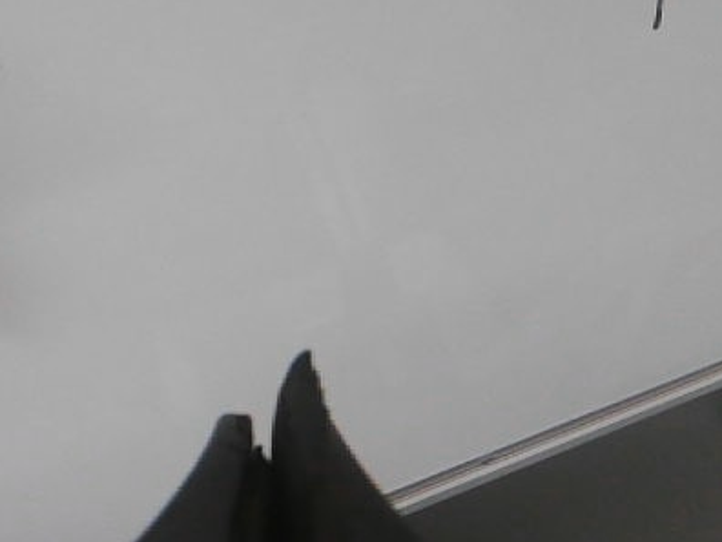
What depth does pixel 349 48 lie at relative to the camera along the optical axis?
34.2 centimetres

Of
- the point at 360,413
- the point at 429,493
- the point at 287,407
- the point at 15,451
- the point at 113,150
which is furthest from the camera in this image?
the point at 429,493

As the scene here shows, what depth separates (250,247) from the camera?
14.22 inches

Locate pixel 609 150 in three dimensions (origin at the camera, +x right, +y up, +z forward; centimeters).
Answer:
(11.0, 5.3, 41.1)

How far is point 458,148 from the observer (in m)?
0.38

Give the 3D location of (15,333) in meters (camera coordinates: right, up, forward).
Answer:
(-0.134, -0.024, 0.337)

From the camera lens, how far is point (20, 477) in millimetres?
365

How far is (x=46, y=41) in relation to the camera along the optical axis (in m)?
0.30

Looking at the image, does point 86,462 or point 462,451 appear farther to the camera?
point 462,451

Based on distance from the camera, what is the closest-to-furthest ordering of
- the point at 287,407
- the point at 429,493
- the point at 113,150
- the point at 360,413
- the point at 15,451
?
the point at 287,407 → the point at 113,150 → the point at 15,451 → the point at 360,413 → the point at 429,493

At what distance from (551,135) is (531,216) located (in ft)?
0.12

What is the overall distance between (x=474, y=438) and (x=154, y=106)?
241mm

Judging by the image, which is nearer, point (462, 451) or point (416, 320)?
point (416, 320)

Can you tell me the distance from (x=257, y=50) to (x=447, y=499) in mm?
257

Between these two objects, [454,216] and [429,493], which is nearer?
[454,216]

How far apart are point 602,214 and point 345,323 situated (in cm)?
13.1

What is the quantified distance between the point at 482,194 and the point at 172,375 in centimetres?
15.5

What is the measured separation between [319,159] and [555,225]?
12.3 centimetres

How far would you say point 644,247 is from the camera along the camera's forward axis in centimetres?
44.5

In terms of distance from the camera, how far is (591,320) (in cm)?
45.4

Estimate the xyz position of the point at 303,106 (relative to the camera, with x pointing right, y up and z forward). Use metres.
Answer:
(-0.022, 0.063, 0.345)

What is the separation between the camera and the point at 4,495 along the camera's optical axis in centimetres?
36.6

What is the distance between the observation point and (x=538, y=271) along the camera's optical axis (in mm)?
426
